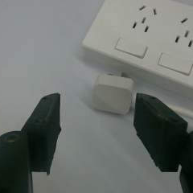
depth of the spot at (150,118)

3.4 in.

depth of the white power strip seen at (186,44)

6.9 in.

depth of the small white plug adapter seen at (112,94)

6.2 in.

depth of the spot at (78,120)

7.2 in.

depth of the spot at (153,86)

7.4 in.

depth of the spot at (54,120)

3.3 in.

